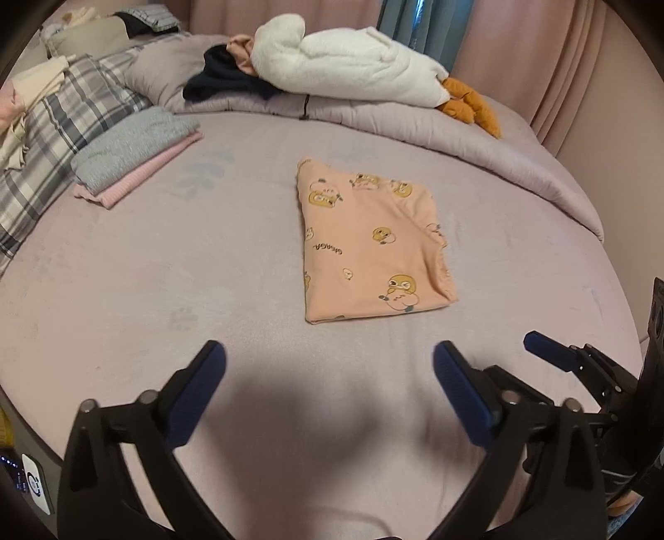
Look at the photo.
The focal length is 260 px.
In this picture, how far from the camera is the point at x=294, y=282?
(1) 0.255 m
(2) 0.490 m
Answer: (1)
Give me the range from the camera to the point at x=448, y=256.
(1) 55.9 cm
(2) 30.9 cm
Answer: (2)
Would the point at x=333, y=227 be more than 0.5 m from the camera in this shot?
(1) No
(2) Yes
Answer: (1)
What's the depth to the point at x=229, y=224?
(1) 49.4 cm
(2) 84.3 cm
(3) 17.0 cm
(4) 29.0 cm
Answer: (4)
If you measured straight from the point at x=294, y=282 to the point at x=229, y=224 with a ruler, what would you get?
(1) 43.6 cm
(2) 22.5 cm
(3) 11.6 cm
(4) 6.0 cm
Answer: (3)
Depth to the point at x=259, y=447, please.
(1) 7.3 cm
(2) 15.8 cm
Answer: (2)
